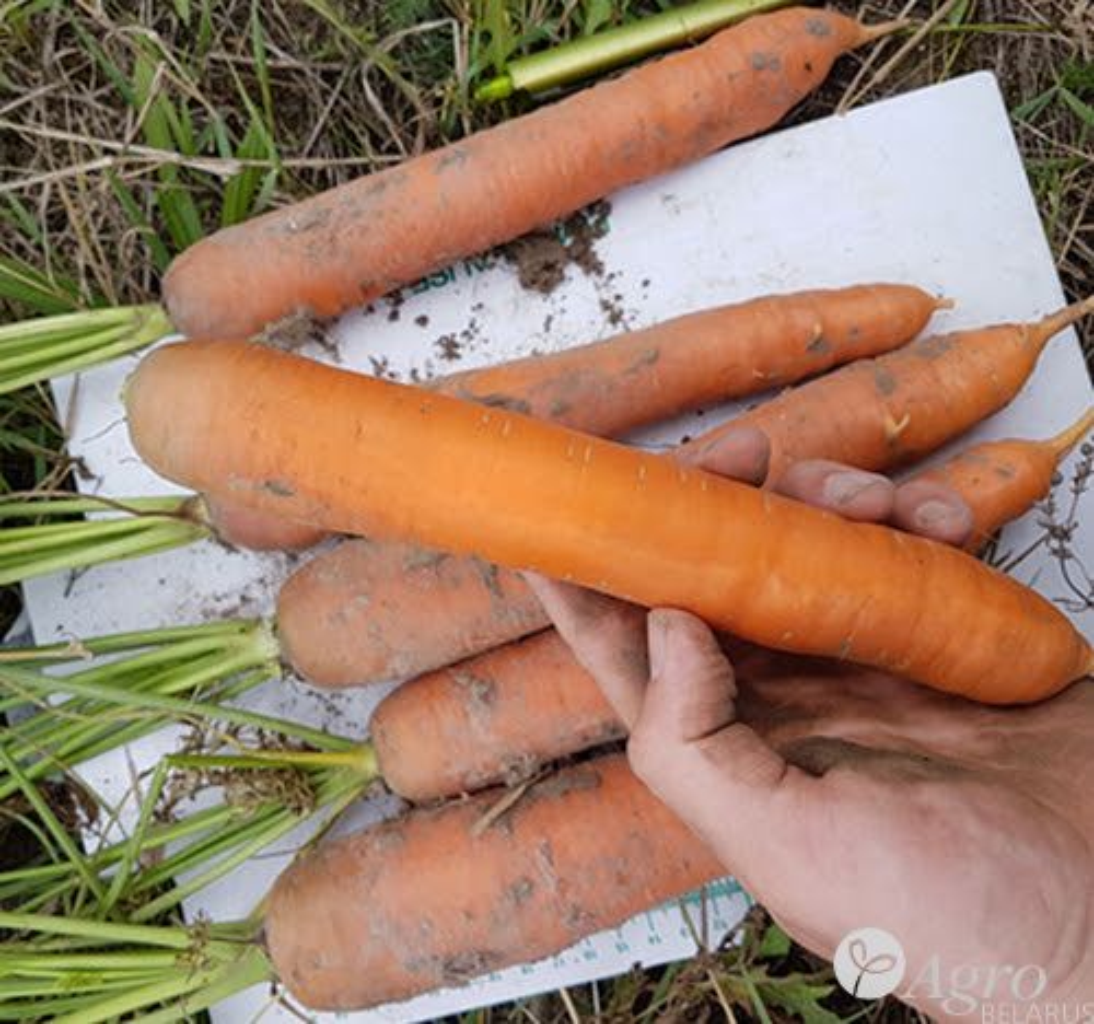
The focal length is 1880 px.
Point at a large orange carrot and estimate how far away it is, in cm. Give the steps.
Position in the image: (790, 427)
Edge pixels: (292, 650), (1079, 309)
Size in pixels = √((1079 - 292)² + (650 - 309)²) = 858 px
Real size ≈ 21.5 cm
Depth = focal length × real size / size in pixels = 1880 × 21.5 / 858 = 47.1 cm
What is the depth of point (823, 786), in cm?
36.8
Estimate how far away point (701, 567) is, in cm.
40.0
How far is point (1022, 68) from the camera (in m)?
0.519
